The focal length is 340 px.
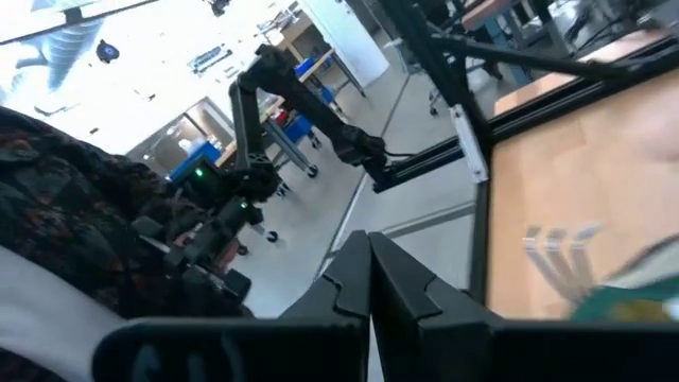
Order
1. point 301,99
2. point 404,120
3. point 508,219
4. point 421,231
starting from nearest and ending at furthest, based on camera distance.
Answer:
point 508,219 → point 301,99 → point 421,231 → point 404,120

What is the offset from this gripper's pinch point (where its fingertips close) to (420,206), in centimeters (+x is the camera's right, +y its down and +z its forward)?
(53.5, 9.7, 216.9)

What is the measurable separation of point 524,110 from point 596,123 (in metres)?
0.14

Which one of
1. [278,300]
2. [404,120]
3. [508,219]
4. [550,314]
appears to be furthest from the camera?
[404,120]

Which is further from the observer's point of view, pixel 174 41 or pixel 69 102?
pixel 174 41

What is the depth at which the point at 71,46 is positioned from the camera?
3.27 meters

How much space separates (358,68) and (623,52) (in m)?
5.13

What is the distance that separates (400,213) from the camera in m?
2.38

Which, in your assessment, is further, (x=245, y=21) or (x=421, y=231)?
(x=245, y=21)

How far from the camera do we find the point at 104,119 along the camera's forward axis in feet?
14.32

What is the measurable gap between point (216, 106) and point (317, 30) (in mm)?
1943

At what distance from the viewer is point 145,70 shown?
4531 millimetres

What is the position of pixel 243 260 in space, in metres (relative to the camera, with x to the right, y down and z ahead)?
(-1.034, 0.782, 3.765)

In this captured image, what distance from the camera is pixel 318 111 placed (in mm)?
758

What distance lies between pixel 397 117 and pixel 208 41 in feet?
9.69

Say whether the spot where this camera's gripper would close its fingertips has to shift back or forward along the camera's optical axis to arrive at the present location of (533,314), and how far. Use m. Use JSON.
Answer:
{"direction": "forward", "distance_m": 0.255}

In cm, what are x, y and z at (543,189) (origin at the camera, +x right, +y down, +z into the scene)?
(29.4, 0.1, 49.0)

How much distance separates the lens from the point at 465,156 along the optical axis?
698mm

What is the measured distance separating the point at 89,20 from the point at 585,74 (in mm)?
3191

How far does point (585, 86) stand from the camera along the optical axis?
0.57 metres

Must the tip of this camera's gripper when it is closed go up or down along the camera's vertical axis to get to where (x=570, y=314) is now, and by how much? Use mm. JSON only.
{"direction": "down", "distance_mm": 106}

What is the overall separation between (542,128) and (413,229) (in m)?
1.58

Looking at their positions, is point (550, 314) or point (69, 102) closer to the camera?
point (550, 314)

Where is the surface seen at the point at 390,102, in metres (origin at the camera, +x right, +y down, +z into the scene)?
(0.682, -1.116, 4.444)

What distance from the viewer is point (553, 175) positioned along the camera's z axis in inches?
19.58

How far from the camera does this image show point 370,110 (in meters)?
4.79

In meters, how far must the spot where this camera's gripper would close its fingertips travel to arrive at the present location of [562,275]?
0.36
